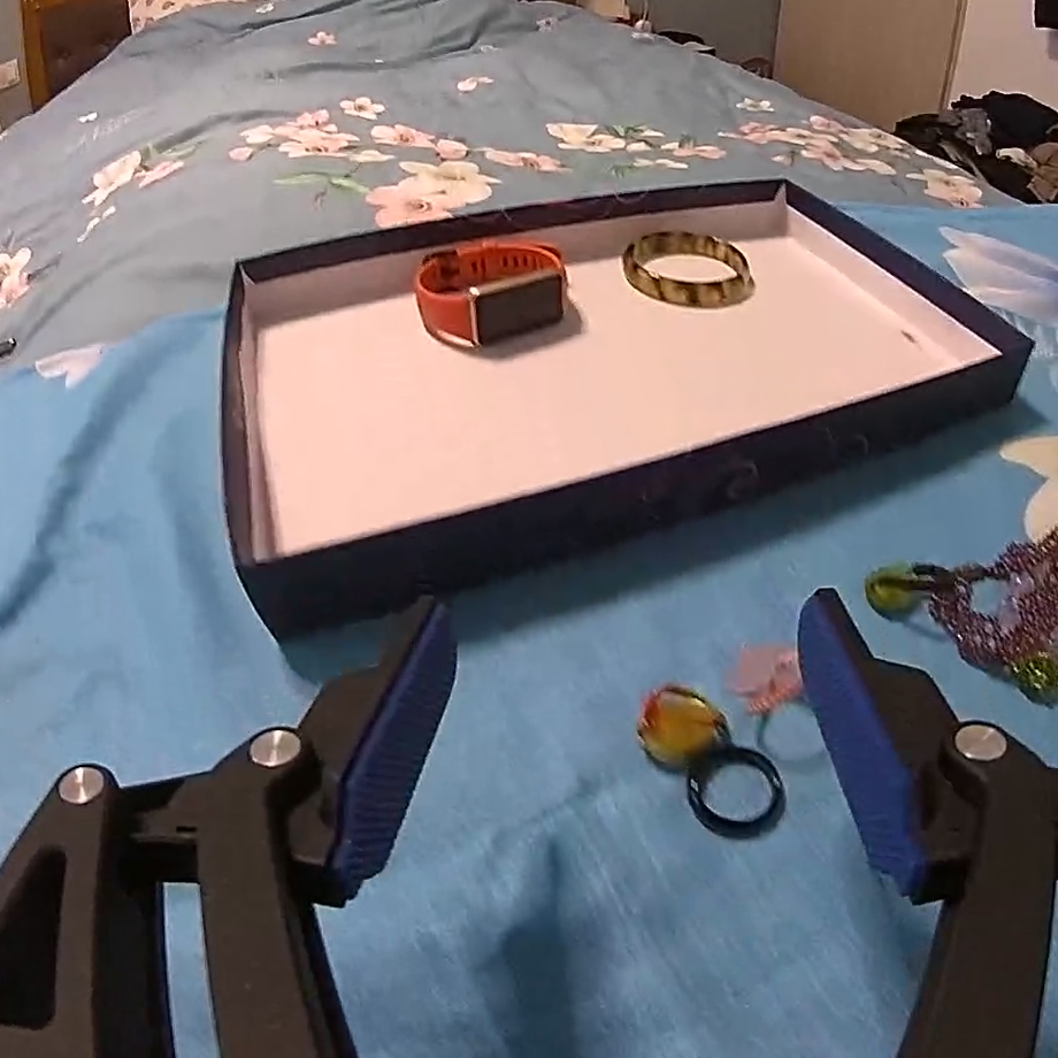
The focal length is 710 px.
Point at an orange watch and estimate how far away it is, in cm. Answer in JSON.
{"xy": [480, 293], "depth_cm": 26.7}
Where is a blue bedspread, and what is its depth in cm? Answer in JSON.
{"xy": [589, 983], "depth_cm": 11.0}
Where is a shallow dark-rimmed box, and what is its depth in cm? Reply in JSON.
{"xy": [390, 465], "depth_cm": 22.7}
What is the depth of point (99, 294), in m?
0.412
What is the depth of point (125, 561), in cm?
18.0
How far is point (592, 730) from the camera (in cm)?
16.0
